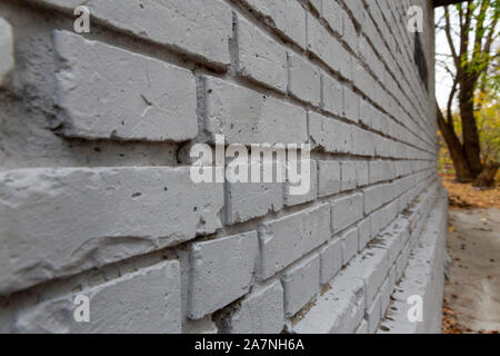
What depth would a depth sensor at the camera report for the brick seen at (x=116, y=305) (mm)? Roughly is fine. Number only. 298
